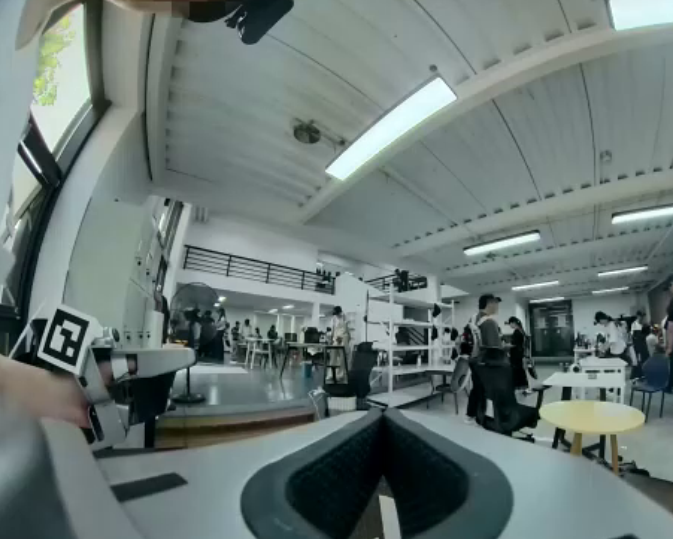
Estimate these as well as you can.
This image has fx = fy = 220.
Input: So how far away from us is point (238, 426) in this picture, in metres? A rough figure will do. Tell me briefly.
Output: Point (238, 426) is at a depth of 1.87 metres.
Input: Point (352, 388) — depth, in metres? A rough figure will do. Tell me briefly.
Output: Relative to the camera, point (352, 388) sits at a depth of 2.64 metres.
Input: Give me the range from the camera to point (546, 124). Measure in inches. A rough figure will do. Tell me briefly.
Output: The distance from the camera to point (546, 124) is 45 inches.
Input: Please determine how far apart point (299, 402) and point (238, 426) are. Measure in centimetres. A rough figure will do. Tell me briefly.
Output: The distance separating point (299, 402) and point (238, 426) is roughly 87 centimetres.
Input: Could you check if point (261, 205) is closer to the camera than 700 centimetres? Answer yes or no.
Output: Yes
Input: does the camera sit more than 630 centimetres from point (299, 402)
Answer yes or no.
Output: No
